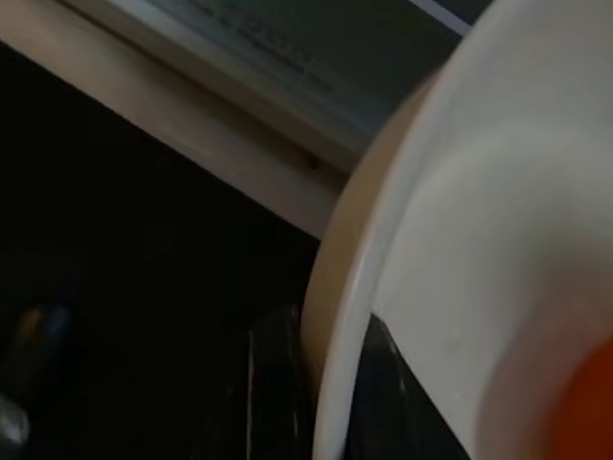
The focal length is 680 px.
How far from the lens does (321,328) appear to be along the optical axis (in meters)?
0.079

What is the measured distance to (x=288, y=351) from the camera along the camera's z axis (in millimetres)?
82

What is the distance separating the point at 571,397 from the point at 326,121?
0.529 metres

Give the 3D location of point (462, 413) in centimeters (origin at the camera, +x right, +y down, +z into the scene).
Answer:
(3.0, 3.5, 13.4)

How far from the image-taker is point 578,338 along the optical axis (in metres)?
0.146

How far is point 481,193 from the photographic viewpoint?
13.1cm

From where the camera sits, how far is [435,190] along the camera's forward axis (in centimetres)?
12.5

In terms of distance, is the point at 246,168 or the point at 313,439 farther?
the point at 246,168

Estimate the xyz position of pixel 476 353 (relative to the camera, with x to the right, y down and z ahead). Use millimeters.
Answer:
(32, 24, 134)

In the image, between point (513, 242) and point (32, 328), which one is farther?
point (32, 328)

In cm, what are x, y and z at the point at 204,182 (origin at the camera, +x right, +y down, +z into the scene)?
(-10.0, -4.7, 65.5)

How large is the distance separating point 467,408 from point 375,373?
65mm

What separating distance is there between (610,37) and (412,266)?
53 mm

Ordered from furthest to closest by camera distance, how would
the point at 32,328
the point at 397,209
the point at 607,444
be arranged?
the point at 32,328
the point at 607,444
the point at 397,209

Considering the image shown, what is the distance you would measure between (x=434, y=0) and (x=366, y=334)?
419 mm

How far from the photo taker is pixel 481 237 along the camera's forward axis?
0.433ft

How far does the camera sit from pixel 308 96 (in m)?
0.626

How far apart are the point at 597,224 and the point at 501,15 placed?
0.285 feet

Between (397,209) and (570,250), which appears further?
(570,250)

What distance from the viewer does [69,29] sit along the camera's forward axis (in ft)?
2.060

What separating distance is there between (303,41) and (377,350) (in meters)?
0.524

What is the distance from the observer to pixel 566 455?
132 millimetres

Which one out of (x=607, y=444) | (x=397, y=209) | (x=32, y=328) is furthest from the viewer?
(x=32, y=328)
